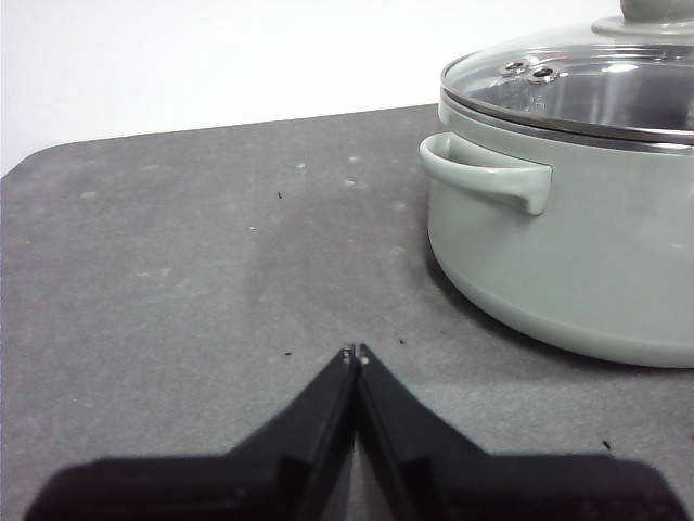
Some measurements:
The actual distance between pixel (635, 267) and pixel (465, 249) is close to 9 cm.
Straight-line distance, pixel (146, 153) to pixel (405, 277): 44 cm.
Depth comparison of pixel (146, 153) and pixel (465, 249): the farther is pixel (146, 153).
